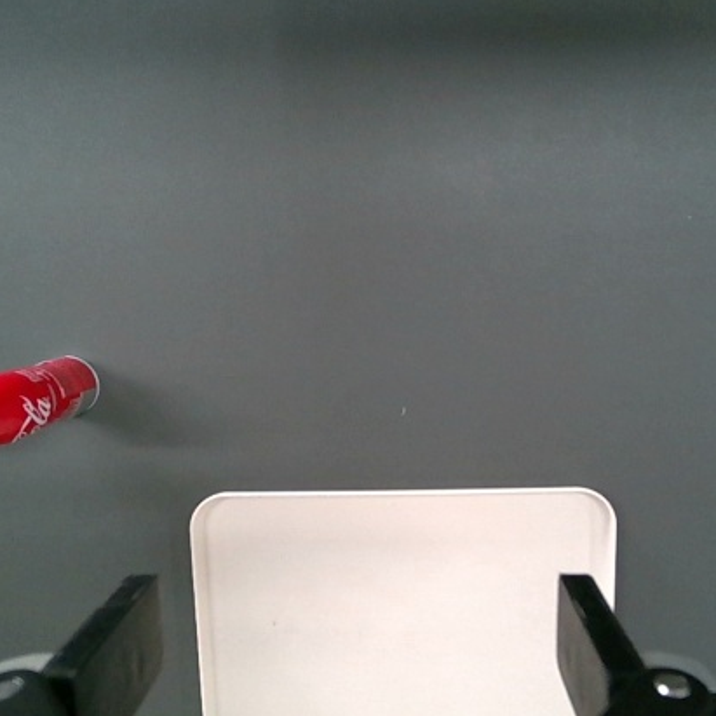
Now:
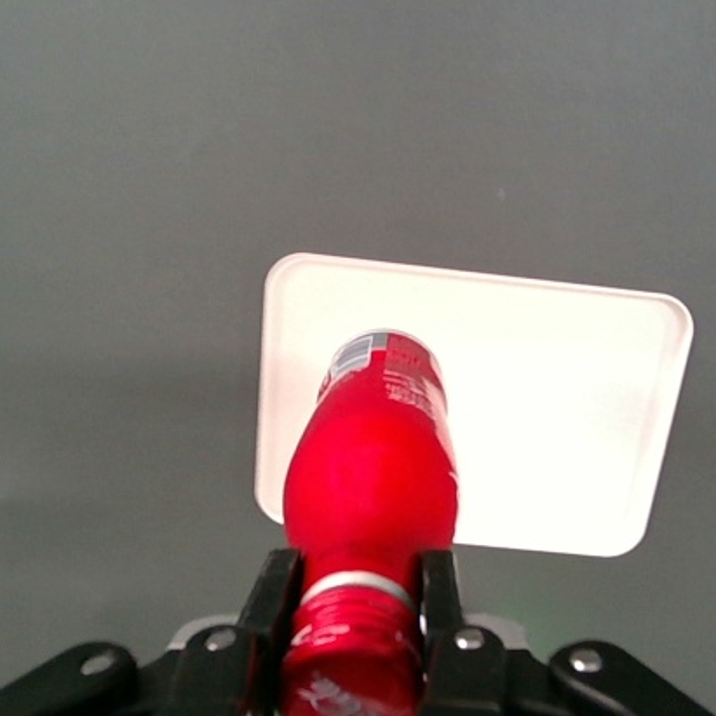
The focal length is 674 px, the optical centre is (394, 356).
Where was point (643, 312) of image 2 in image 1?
[563, 505]
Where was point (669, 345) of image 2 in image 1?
[597, 534]
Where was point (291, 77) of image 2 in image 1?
[190, 334]
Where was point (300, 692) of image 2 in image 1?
moved
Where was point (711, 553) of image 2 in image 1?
out of view
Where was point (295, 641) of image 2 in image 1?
moved
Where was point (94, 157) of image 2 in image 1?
hidden
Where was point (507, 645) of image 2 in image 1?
on the gripper
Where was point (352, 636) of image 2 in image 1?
moved
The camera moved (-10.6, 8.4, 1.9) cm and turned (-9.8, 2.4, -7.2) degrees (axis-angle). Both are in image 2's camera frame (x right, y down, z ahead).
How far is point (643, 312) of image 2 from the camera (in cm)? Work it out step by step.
Same point in image 1: (563, 505)
Lens distortion: small
Corrected for the turn = (563, 505) rotated by (9.8, -2.4, 7.2) degrees = (517, 404)
Disparity in x = 517 - 643 = -126 px
Pixels from centre = 517 - 394 = 123 px
Depth = (focal length · move right - pixels from centre · move ahead) / disparity = (674 · (-10.6) - 123 · 1.9) / (-126) = (-7144.4 - 233.7) / (-126) = -7378.1 / (-126) = 58.6 cm
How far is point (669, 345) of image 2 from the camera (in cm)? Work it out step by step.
Same point in image 1: (597, 534)
Lens distortion: small
Corrected for the turn = (597, 534) rotated by (9.8, -2.4, 7.2) degrees = (545, 435)
Disparity in x = 545 - 669 = -124 px
Pixels from centre = 545 - 394 = 151 px
Depth = (focal length · move right - pixels from centre · move ahead) / disparity = (674 · (-10.6) - 151 · 1.9) / (-124) = (-7144.4 - 286.9) / (-124) = -7431.3 / (-124) = 59.9 cm
